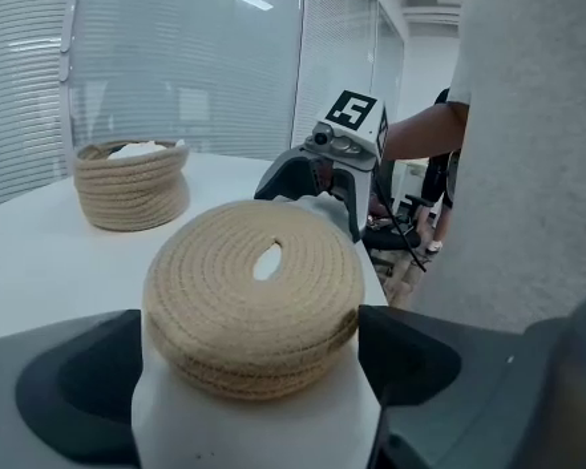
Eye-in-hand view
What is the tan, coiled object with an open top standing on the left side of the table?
It is a woven rope basket.
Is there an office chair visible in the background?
Yes, there is an office chair in the background.
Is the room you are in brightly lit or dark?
The room is brightly lit.
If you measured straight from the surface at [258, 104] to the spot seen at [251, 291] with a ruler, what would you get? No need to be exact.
Roughly 102 centimeters
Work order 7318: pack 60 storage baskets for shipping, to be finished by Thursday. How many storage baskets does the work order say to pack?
The work order says to pack 60 storage baskets.
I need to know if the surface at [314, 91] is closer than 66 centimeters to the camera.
No
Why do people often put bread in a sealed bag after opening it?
A sealed bag helps keep the bread from drying out and going stale.
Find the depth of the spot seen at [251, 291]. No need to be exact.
Roughly 11 centimeters
